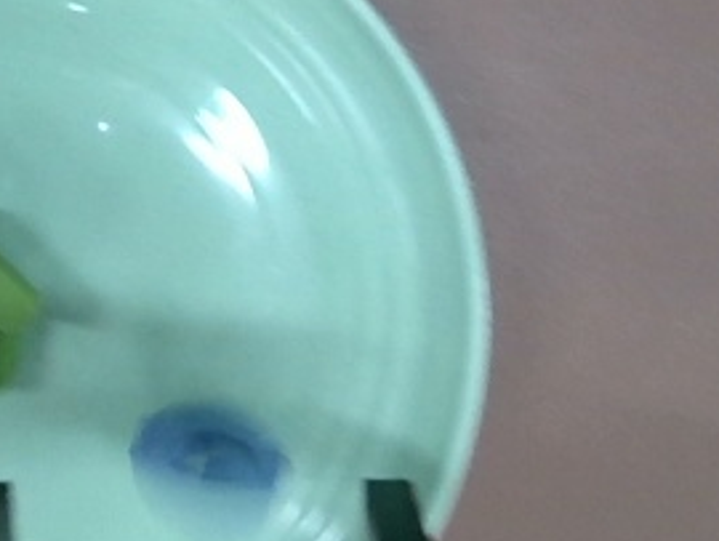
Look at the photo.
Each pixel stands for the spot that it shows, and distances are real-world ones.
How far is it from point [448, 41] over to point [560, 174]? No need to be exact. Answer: 4 cm
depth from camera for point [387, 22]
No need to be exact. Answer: 23 cm
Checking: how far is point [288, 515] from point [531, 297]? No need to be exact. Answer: 7 cm
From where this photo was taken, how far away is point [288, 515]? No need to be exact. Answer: 23 cm
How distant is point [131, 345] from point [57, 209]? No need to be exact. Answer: 3 cm
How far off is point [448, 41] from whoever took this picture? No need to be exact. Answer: 23 cm
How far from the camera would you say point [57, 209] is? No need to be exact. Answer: 21 cm
